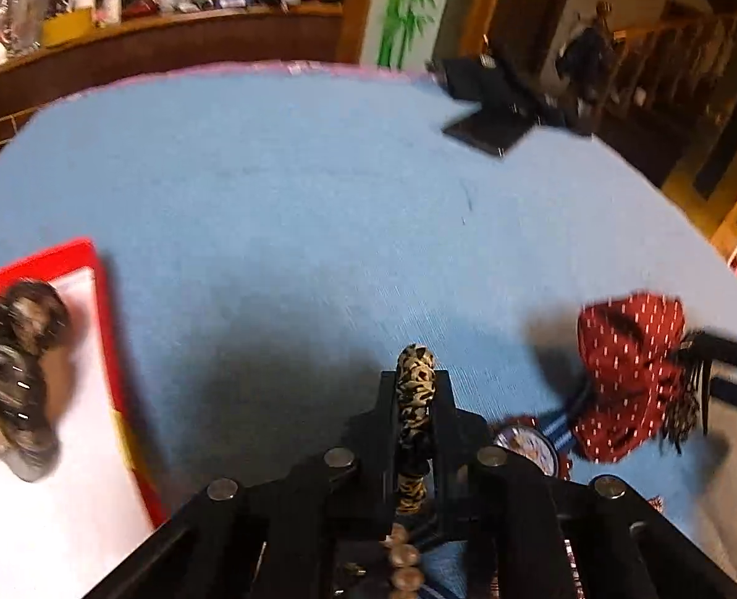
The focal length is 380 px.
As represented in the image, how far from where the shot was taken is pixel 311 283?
0.219 meters

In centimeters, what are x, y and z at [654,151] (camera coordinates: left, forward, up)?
(-192.2, 190.1, 101.0)

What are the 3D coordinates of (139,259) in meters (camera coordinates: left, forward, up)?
(0.149, 0.212, 0.024)

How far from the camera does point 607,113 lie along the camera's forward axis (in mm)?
2296

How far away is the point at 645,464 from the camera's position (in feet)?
0.517

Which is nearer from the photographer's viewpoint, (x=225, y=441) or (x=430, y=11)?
(x=225, y=441)

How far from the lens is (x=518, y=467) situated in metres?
0.072

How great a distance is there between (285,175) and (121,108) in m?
0.285

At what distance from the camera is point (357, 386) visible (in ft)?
0.590

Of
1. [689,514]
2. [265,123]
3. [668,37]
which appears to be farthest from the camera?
[668,37]

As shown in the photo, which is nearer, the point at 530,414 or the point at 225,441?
the point at 225,441

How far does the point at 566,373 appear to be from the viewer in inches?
7.75

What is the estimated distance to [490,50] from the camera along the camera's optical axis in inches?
20.46

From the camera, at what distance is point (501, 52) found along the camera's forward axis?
46.8cm

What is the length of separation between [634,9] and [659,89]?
7.079 ft

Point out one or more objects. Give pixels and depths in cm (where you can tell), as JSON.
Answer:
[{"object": "blue tablecloth", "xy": [295, 211], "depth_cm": 26.0}, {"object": "red dotted scrunchie", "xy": [629, 365], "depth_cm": 14.4}, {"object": "red-rimmed white tray", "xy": [104, 316], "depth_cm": 16.8}, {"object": "wooden bead bracelet", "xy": [397, 594]}, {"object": "leopard-print band", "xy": [417, 365]}]

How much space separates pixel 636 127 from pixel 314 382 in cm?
308.0

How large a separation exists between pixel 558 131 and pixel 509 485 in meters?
0.557
